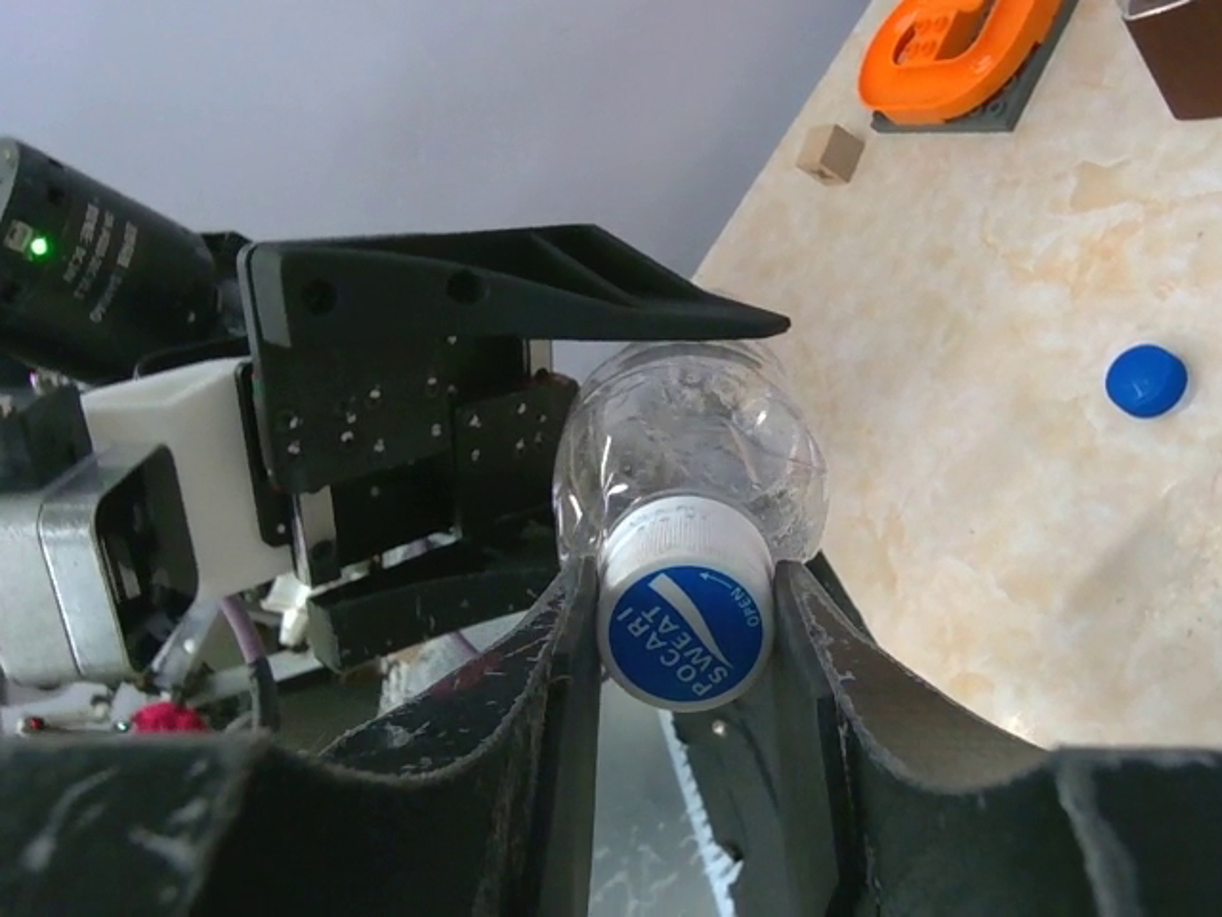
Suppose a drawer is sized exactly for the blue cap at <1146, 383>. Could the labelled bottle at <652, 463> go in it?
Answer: no
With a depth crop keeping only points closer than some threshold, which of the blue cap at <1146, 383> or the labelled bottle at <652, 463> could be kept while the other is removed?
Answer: the labelled bottle
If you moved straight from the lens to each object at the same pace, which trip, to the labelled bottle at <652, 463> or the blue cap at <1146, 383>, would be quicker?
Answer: the labelled bottle
